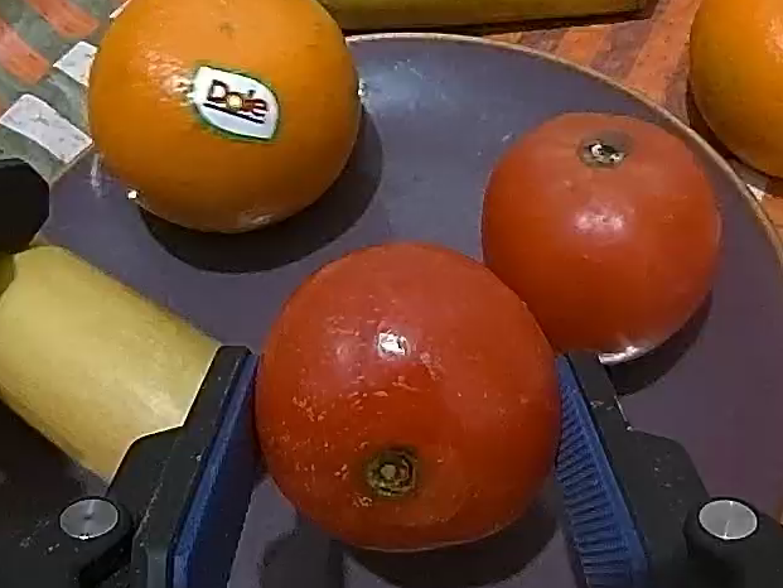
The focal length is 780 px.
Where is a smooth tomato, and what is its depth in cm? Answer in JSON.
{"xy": [407, 394], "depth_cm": 9.6}
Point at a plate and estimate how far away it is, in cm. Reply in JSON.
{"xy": [425, 90], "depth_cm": 20.9}
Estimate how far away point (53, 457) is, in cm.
15.1
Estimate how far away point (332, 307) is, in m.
0.106
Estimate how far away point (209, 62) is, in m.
0.161
